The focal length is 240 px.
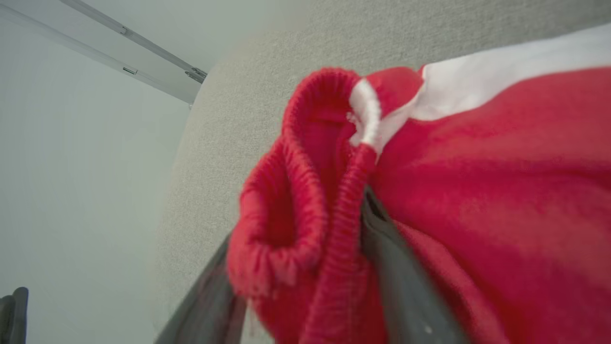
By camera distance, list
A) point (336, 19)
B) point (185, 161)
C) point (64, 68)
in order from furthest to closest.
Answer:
1. point (64, 68)
2. point (185, 161)
3. point (336, 19)

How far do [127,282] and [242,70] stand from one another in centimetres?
78.5

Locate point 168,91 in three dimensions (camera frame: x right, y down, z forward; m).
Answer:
(-0.478, -0.283, 0.822)

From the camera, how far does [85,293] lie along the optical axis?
25.65 inches

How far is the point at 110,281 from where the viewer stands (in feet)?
2.290

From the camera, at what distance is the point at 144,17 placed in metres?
0.797

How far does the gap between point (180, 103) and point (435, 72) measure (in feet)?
2.998

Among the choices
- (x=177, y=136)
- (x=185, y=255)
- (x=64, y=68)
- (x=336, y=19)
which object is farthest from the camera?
(x=177, y=136)

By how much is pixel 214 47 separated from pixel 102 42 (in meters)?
0.408

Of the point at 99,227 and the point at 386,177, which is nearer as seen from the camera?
the point at 386,177

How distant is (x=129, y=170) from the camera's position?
2.439 feet

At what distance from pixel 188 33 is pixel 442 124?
982 millimetres

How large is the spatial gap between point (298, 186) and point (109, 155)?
862mm

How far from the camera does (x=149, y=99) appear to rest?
0.777 metres

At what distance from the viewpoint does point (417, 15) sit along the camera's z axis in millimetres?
156

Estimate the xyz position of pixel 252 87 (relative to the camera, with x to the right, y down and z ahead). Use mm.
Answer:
(-62, -101, 284)

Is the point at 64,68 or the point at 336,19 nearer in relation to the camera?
the point at 336,19

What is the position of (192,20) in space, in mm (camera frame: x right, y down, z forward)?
(-369, -499, 764)

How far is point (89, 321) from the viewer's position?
0.655m

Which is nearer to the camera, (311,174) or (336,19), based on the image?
(311,174)

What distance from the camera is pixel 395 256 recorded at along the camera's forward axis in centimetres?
7.4

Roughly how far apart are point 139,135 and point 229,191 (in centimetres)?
70.5

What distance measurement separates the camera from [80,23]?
0.785 meters
